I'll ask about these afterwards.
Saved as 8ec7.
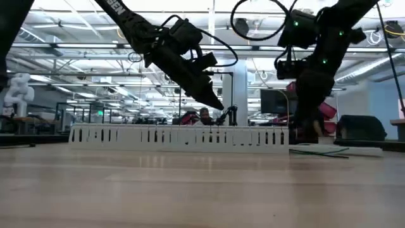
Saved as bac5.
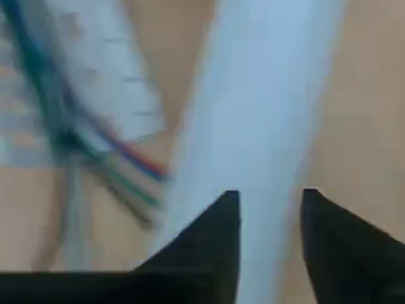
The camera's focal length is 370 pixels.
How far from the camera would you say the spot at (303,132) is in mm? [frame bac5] About 157 mm.
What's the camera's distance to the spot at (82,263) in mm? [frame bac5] About 160 mm.
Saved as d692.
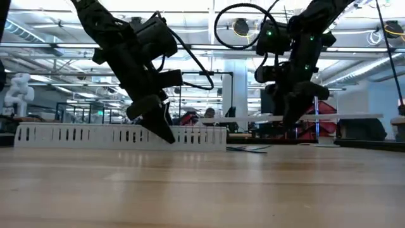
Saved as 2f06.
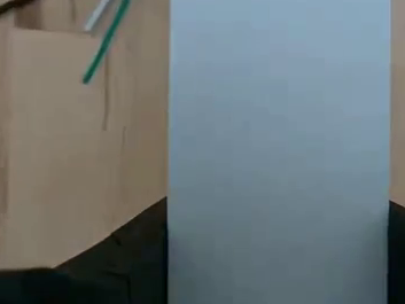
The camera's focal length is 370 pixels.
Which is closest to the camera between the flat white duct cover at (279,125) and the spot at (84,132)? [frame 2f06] The flat white duct cover at (279,125).
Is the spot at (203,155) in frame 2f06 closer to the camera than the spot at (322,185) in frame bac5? Yes.
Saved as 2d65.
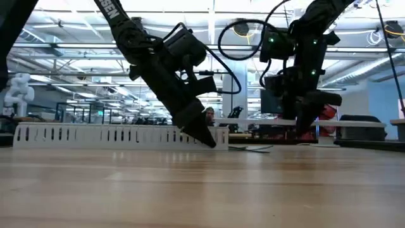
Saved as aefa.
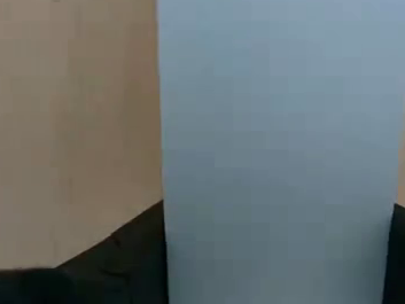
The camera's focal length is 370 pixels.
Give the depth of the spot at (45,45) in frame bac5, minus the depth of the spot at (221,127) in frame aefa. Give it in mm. 92 mm.
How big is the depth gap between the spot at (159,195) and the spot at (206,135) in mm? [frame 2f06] About 68 mm.
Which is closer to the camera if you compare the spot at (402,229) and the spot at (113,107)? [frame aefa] The spot at (402,229).
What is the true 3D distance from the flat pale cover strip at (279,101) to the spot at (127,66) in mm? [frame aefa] About 67 mm.
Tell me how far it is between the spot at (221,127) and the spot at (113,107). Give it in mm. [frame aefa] About 62 mm.
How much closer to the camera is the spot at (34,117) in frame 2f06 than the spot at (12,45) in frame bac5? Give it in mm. 29 mm.
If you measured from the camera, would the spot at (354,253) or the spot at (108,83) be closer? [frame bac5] The spot at (354,253).
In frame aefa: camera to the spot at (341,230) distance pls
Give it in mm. About 79 mm.
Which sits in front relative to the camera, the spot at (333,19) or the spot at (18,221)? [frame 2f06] The spot at (333,19).
